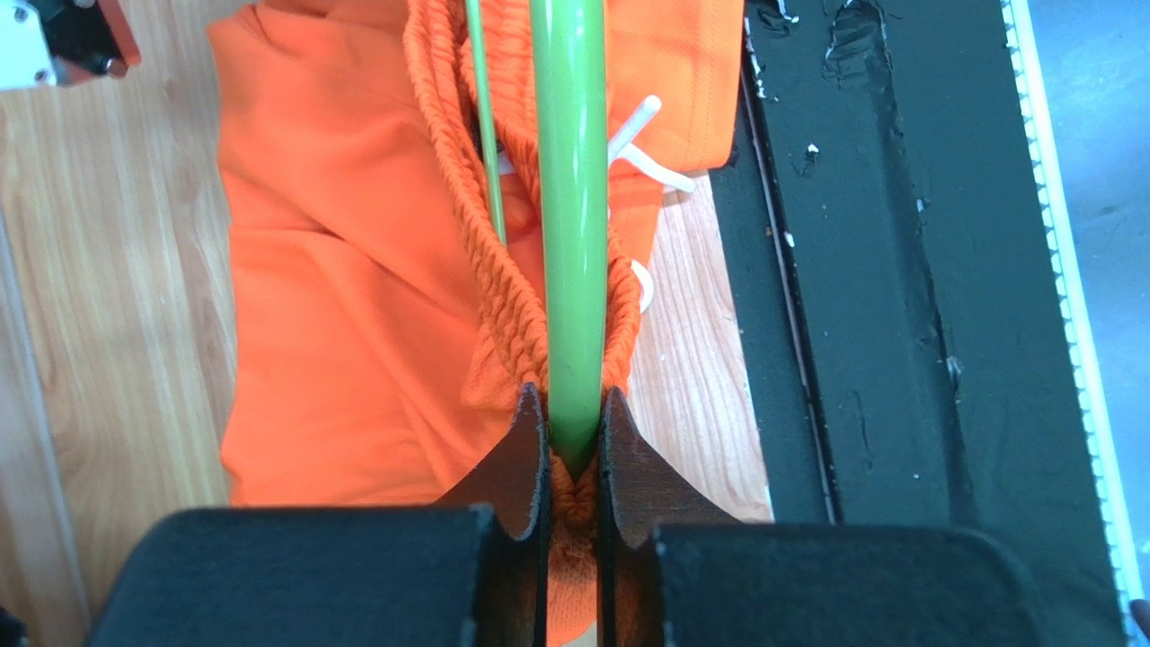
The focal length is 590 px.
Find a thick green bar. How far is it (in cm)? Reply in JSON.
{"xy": [580, 351], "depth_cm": 10.5}
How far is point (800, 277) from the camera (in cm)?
28.2
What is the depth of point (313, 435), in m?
0.265
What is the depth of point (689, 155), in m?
0.278
